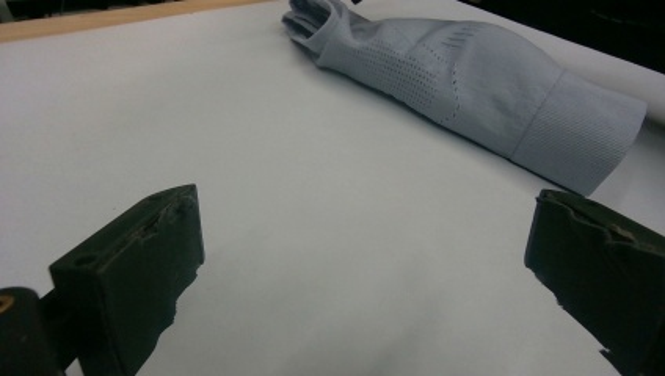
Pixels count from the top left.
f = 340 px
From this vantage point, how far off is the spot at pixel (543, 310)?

approximately 6.5 in

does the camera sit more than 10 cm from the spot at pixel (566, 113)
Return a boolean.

true

